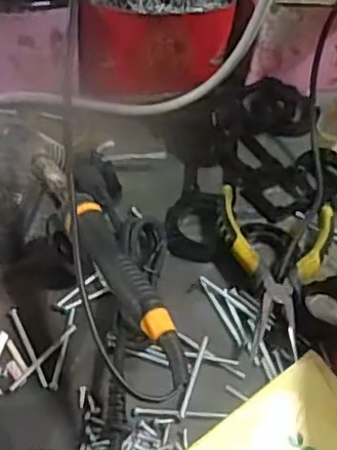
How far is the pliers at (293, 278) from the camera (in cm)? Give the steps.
Edge pixels: (226, 184), (295, 359)
Real size parallel to the image plane ≈ 13.7 cm
Apparent size = √((295 − 226)² + (359 − 184)²) = 188 px
Focal length ≈ 630 px
Depth = focal length × real size ÷ apparent size = 630 × 13.7 ÷ 188 = 45.9 cm
